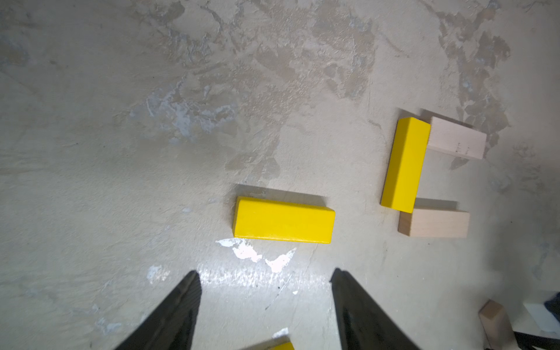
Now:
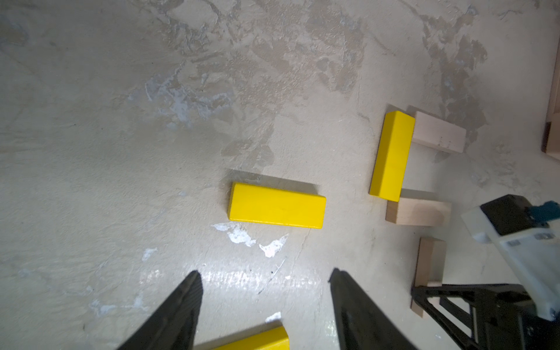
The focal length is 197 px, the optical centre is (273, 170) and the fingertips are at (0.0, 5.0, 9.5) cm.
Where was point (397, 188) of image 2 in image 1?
[411, 198]
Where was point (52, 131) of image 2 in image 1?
[54, 151]
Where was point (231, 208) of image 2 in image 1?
[236, 224]
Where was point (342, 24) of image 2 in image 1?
[351, 27]
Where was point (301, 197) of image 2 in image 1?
[309, 211]
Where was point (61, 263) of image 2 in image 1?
[67, 282]
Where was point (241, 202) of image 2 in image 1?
[246, 218]
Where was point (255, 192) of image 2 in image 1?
[261, 206]
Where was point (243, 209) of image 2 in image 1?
[248, 225]
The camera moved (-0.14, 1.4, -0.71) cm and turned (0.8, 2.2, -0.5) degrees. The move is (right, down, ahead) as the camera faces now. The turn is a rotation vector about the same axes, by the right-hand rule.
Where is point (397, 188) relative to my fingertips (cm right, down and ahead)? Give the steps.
Same point in image 1: (411, 198)
Lens distortion: small
With the camera's turn undone = (411, 198) rotated by (-0.8, -2.2, 0.5) degrees = (400, 201)
Shift in y = 201 - 188 = 13 px
Pixels from centre = 201 - 170 = 31 px
Depth = (focal length × move down - pixels from centre × move ahead) / shift = (197 × 1.4 - 31 × (-0.71)) / 13 = (275.8 - (-22.01)) / 13 = 297.81 / 13 = 22.9 cm
Right of the camera ≈ 14.6 cm
Down from the camera ≈ 2.0 cm
Offset = (right, down, depth) - fingertips = (14.6, 2.0, 22.9) - (0.0, 5.0, 9.5) = (14.6, -3.0, 13.4) cm
Between the fingers? no
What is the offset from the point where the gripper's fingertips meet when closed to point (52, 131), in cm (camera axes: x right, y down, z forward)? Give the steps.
Same point in image 1: (54, 151)
Lens distortion: small
With the camera's turn undone = (54, 151) rotated by (-0.8, -2.2, 0.5) degrees = (37, 151)
Shift in y = 151 - 131 = 20 px
Pixels from centre = 151 - 170 = -19 px
Depth = (focal length × move down - pixels from centre × move ahead) / shift = (197 × 1.4 - (-19) × (-0.71)) / 20 = (275.8 - 13.49) / 20 = 262.31 / 20 = 13.1 cm
Right of the camera = (x - centre x) × depth / focal length = (52 - 273) × 13.1 / 197 = -14.7 cm
Down from the camera = (y - centre y) × depth / focal length = (131 - 170) × 13.1 / 197 = -2.6 cm
Offset = (right, down, depth) - fingertips = (-14.7, -2.6, 13.1) - (0.0, 5.0, 9.5) = (-14.7, -7.6, 3.6) cm
Between the fingers? no
